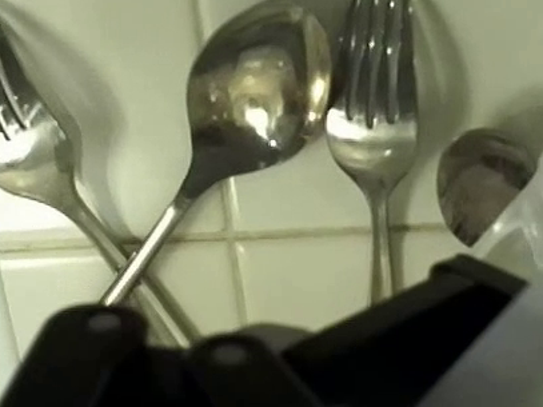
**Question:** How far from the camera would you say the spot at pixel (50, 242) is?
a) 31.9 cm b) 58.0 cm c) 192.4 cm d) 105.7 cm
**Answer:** a)

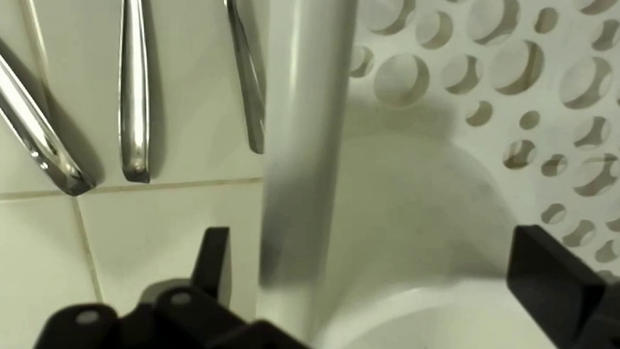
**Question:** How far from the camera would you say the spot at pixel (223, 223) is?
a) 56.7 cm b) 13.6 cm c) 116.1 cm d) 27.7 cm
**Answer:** d)

